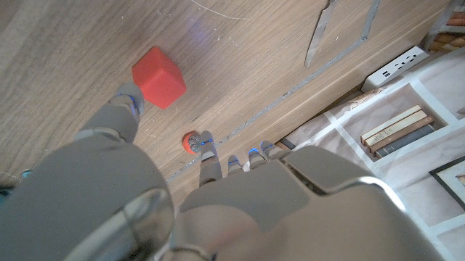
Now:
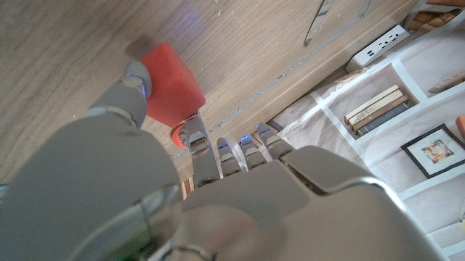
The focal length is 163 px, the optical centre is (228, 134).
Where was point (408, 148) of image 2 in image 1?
[438, 174]
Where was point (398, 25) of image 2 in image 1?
[416, 46]
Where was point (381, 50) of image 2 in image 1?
[397, 71]
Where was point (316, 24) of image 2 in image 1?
[313, 46]
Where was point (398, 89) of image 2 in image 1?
[421, 110]
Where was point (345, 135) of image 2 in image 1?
[362, 156]
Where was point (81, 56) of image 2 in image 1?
[115, 69]
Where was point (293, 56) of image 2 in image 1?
[296, 74]
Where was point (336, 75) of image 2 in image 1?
[351, 95]
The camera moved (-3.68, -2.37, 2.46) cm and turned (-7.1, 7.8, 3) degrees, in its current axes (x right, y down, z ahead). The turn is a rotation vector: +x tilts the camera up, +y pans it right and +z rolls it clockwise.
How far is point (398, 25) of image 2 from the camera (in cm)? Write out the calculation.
Same point in image 1: (416, 46)
Lens distortion: small, but non-square pixels can throw off triangulation
Depth by eye ≈ 45.2 cm
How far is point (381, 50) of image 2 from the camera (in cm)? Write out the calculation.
Same point in image 1: (397, 71)
Lens distortion: small, but non-square pixels can throw off triangulation
Depth by eye ≈ 45.5 cm
